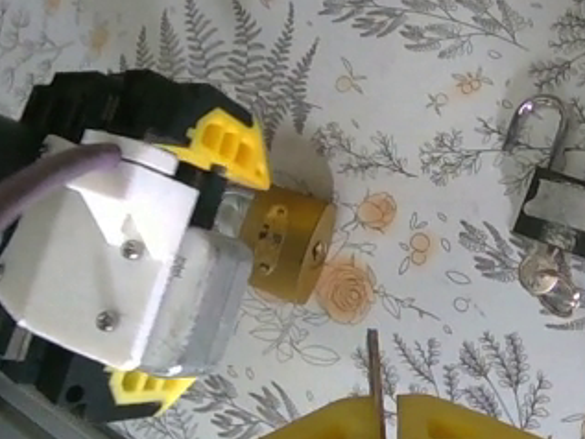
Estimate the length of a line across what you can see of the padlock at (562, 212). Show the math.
True span ≈ 8.5 cm
Opposite edges: (552, 97), (571, 310)
Apparent span = √((571 - 552)² + (310 - 97)²) = 214 px
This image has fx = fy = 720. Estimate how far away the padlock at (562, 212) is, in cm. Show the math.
Depth = focal length × true span / apparent span = 720 × 8.5 / 214 = 28.6 cm
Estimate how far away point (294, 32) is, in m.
0.369
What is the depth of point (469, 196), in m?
0.308
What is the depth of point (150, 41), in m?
0.417
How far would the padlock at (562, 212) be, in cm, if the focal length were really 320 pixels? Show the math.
Depth = focal length × true span / apparent span = 320 × 8.5 / 214 = 12.7 cm
